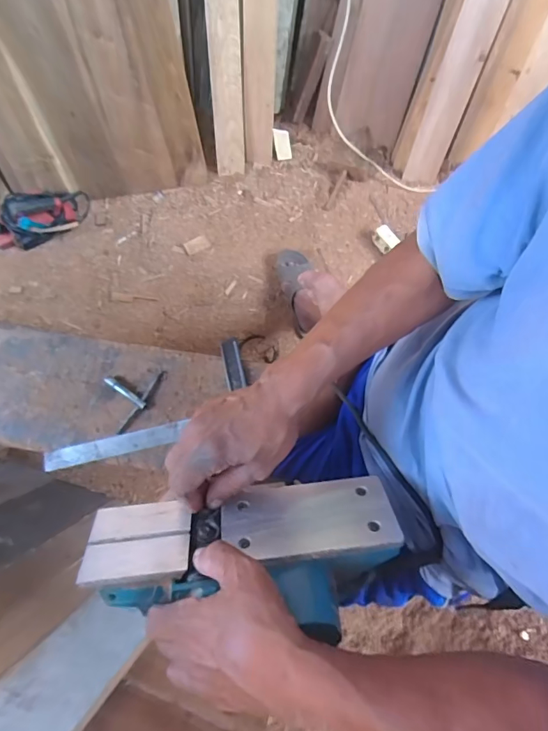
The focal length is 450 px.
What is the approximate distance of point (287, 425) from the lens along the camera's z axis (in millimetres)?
400

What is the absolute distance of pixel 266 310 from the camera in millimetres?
1339

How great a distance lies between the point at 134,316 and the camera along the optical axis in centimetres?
135.0

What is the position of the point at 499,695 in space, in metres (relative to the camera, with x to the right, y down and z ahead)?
(0.155, 0.225, 0.327)

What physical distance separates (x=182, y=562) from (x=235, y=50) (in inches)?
50.55

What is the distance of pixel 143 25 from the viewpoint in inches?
41.55

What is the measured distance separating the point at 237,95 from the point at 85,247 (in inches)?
26.19

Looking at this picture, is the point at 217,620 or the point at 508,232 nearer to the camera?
the point at 508,232

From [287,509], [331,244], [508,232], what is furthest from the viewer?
[331,244]

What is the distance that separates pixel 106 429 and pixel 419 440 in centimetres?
43.7

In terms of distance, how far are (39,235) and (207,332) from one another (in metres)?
0.597

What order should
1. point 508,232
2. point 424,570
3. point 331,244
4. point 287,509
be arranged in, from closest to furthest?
1. point 508,232
2. point 287,509
3. point 424,570
4. point 331,244

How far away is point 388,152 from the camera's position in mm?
1477

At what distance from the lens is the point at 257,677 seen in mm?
315

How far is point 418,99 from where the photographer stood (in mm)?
1269

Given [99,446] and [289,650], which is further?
[99,446]

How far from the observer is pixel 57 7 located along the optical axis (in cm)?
100.4

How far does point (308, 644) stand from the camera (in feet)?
1.072

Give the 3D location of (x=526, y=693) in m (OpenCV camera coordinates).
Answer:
(0.177, 0.228, 0.333)

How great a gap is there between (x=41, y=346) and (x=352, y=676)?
1.991ft

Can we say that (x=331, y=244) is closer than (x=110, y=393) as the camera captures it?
No

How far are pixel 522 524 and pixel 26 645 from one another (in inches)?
26.54

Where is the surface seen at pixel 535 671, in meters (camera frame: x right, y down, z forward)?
(0.195, 0.227, 0.355)
